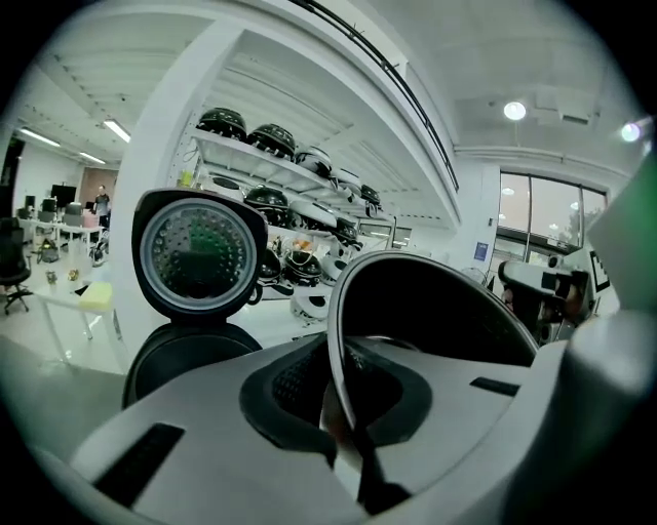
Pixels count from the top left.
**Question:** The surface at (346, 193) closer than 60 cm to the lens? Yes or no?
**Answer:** No.

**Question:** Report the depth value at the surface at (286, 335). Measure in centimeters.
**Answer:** The camera is 122.9 cm from the surface at (286, 335).

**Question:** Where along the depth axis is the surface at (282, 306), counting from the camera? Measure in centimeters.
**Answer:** Maybe 166.2 cm.

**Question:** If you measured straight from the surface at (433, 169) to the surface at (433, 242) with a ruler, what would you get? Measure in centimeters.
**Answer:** It comes to 300.9 cm.

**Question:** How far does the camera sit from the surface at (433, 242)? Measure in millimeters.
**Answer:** I'd estimate 4261 mm.

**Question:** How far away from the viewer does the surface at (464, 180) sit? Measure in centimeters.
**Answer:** It's roughly 356.5 cm from the lens.

